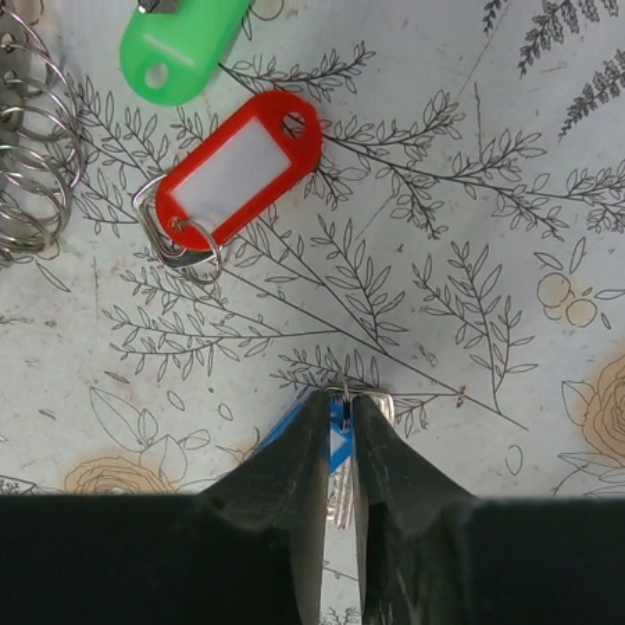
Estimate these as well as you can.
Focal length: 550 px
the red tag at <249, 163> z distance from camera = 134 mm
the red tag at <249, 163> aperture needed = 22 mm
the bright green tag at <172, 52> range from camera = 120 mm
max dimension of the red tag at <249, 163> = 49 mm
